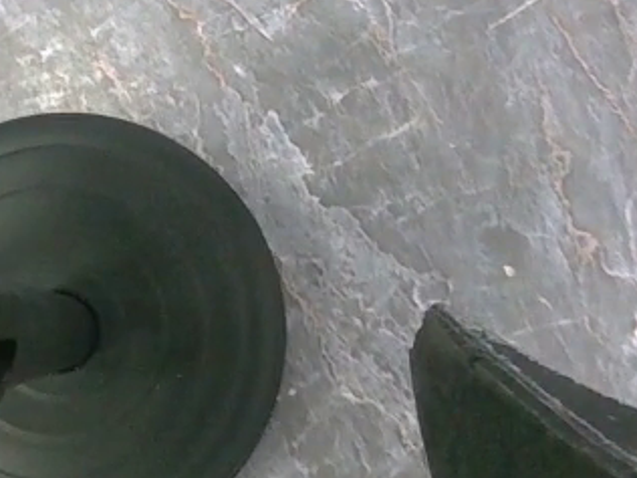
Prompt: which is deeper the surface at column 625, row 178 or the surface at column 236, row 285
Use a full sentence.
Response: From the camera's viewpoint, the farther of the surface at column 625, row 178 and the surface at column 236, row 285 is the surface at column 625, row 178.

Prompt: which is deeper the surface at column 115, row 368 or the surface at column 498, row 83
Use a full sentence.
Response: From the camera's viewpoint, the farther of the surface at column 115, row 368 and the surface at column 498, row 83 is the surface at column 498, row 83.

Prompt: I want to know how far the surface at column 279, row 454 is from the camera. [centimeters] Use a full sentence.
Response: From where the picture was taken, the surface at column 279, row 454 is about 23.0 centimetres away.

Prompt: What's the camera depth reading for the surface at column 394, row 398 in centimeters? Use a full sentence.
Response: From where the picture was taken, the surface at column 394, row 398 is about 23.6 centimetres away.

